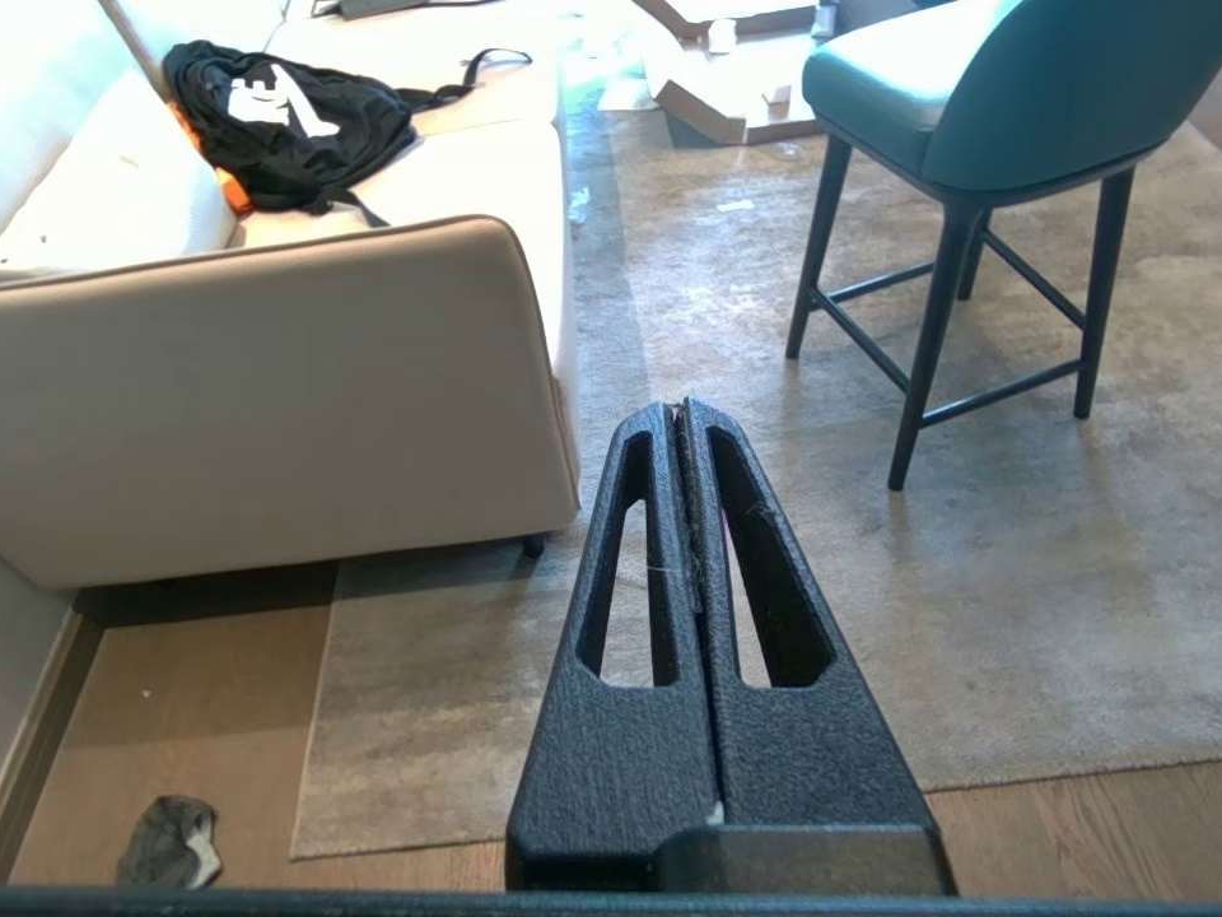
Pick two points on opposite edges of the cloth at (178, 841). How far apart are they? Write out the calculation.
Physical size ≈ 11.3 cm
Opposite edges: (128, 840), (215, 842)
Size in the image = √((215 - 128)² + (842 - 840)²) = 87 px
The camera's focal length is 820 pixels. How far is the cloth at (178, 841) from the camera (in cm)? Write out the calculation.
Distance from the camera = focal length · physical size / size in the image = 820 · 11.3 / 87 = 106.5 cm
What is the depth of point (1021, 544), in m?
1.285
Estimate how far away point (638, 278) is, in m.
1.814
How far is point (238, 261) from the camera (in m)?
0.850
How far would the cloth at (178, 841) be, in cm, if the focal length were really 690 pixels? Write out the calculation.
Distance from the camera = focal length · physical size / size in the image = 690 · 11.3 / 87 = 89.6 cm
